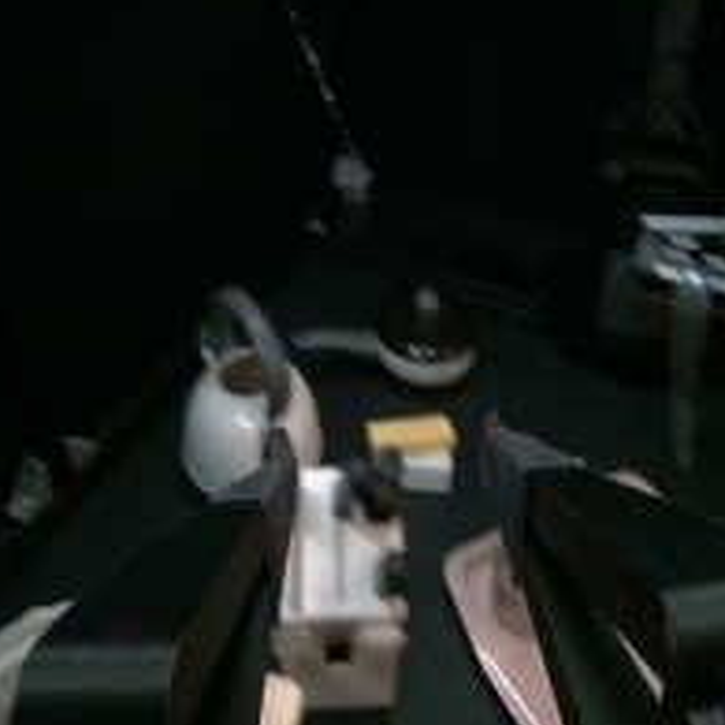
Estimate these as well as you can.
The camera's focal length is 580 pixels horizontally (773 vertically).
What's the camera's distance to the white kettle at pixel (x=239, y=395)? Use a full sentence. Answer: The distance from the camera to the white kettle at pixel (x=239, y=395) comes out to 19.3 inches.
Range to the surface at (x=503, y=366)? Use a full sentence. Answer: The distance between the lens and the surface at (x=503, y=366) is 24.9 inches.
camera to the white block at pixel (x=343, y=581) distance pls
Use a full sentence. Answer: The distance from the camera to the white block at pixel (x=343, y=581) is 12.4 inches.
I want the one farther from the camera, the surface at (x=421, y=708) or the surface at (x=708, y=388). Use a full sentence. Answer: Of the pair the surface at (x=421, y=708) and the surface at (x=708, y=388), the one farther out is the surface at (x=708, y=388).
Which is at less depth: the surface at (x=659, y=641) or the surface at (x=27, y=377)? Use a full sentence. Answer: Depth-wise, of the surface at (x=659, y=641) and the surface at (x=27, y=377), the nearer is the surface at (x=659, y=641).
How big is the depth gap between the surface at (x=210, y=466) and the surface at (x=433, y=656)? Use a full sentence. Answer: The range offset of the surface at (x=210, y=466) beyond the surface at (x=433, y=656) is 2.9 inches.
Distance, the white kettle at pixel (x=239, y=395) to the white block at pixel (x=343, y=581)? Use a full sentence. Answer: Measured point to point, the white kettle at pixel (x=239, y=395) and the white block at pixel (x=343, y=581) are 8.3 inches apart.
